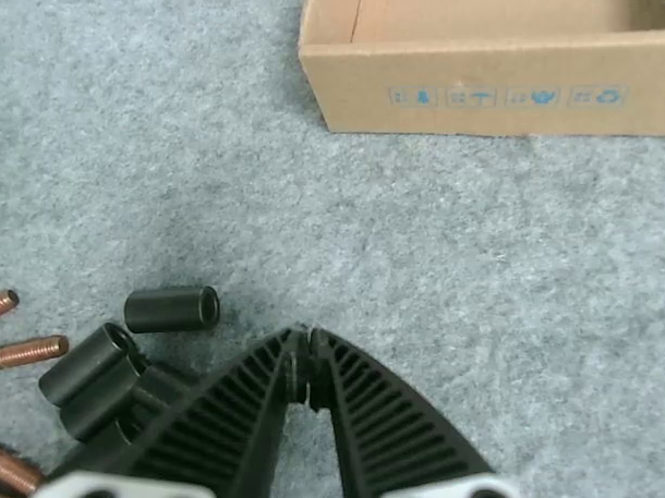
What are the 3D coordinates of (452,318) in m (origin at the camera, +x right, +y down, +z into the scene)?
(0.045, 0.026, 0.183)

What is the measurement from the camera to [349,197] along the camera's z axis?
21.4 centimetres

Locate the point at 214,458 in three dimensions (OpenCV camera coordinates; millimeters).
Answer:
(-20, 35, 84)

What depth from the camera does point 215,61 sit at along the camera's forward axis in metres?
0.27

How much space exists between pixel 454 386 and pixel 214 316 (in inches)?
3.84

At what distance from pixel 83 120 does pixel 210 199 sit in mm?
101

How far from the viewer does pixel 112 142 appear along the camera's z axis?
260 millimetres

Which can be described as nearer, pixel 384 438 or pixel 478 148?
pixel 384 438

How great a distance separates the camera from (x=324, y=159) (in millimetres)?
225

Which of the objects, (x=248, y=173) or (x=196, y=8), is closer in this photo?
(x=248, y=173)

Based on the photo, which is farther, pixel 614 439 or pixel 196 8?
pixel 196 8

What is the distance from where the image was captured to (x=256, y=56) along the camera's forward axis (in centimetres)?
26.1

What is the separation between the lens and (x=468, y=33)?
233 mm

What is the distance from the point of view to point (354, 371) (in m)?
0.11

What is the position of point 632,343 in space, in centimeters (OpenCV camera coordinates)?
(10.2, 3.2, 16.6)

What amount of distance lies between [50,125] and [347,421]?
0.26 metres

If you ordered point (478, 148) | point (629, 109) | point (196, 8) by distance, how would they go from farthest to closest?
point (196, 8), point (478, 148), point (629, 109)

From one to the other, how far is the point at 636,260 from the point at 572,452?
71 millimetres

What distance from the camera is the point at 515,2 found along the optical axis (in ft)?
0.77

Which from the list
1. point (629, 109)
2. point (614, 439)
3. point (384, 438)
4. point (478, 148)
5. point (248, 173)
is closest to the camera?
point (384, 438)

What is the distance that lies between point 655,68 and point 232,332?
18.0 centimetres

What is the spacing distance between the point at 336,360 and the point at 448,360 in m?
0.07

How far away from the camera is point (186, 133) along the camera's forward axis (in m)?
0.25
